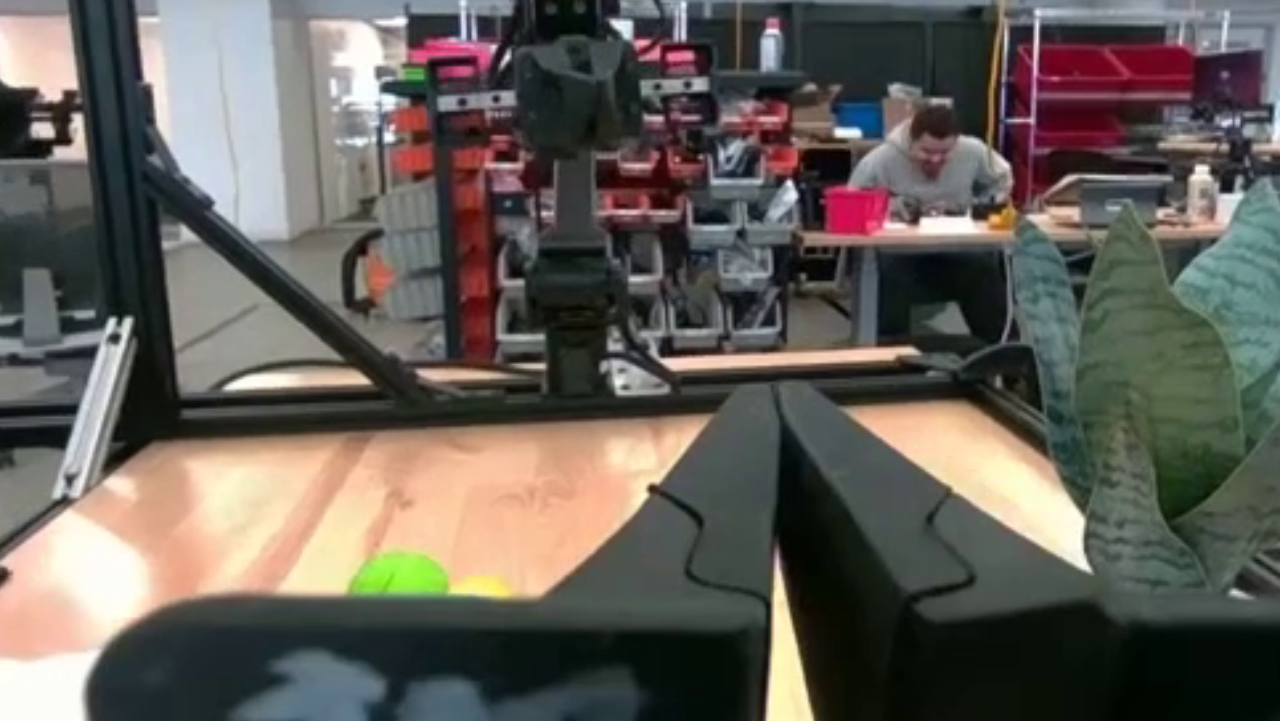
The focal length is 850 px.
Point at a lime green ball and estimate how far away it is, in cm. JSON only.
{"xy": [401, 573], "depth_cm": 43.7}
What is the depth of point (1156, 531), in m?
0.301
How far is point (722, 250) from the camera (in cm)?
272.9
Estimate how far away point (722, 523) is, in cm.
6.8
